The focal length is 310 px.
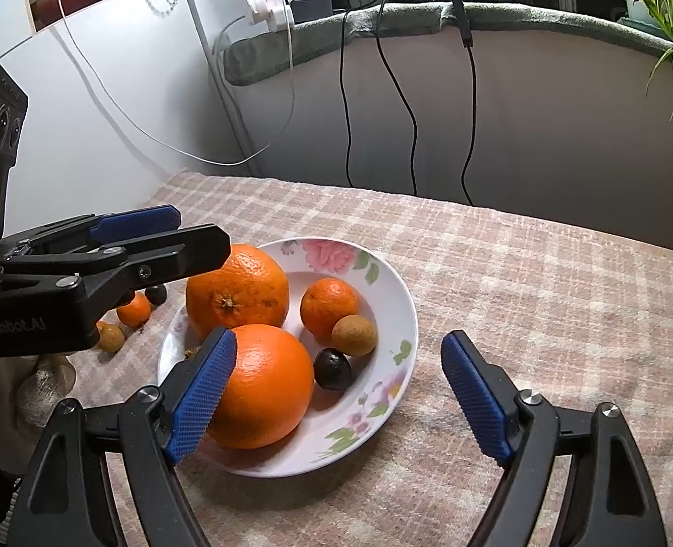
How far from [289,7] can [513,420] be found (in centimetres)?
51.9

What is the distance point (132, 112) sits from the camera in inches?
15.74

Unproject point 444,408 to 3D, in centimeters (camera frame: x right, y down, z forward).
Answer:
(6.3, 8.0, 16.3)

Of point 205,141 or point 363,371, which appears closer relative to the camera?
point 363,371

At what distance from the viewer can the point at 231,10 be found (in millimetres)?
450

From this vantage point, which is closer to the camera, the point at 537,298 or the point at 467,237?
the point at 537,298

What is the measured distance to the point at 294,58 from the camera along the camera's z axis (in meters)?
0.385

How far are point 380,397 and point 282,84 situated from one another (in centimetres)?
48.7

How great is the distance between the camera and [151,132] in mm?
447

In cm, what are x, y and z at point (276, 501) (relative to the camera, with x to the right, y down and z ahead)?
(-3.4, 13.2, 14.1)

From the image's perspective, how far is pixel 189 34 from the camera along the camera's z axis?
0.417 metres

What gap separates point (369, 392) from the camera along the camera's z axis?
0.160 meters

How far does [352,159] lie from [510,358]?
39.8 centimetres

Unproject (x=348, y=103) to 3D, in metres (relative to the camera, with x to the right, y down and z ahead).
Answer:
(0.017, -0.247, 0.404)

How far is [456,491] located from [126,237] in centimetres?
23.6

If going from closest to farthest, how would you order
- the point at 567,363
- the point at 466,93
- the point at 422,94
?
the point at 567,363 < the point at 466,93 < the point at 422,94

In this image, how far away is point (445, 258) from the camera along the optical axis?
0.244m

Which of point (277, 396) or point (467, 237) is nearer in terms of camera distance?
point (277, 396)

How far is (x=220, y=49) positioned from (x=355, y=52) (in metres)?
0.335

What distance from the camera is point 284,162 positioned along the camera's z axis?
578 mm

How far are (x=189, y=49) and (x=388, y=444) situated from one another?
67.5cm

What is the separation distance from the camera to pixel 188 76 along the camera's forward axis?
46.1 cm

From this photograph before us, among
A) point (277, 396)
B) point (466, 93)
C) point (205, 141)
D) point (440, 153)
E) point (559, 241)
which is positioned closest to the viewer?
point (277, 396)
